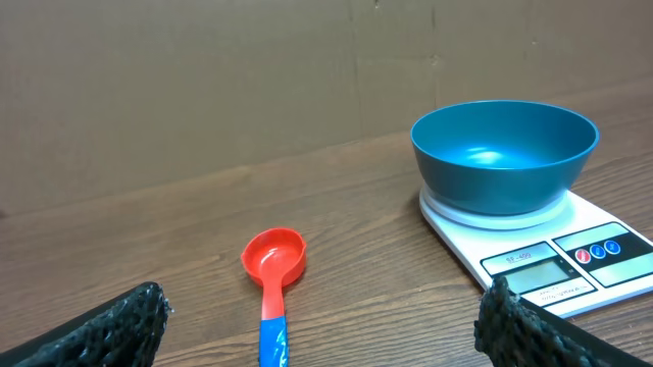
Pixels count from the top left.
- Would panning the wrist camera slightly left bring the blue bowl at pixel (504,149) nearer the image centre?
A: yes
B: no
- B
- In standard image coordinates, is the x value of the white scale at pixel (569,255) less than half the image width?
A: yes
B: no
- B
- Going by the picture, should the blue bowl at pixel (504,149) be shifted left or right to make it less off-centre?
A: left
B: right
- A
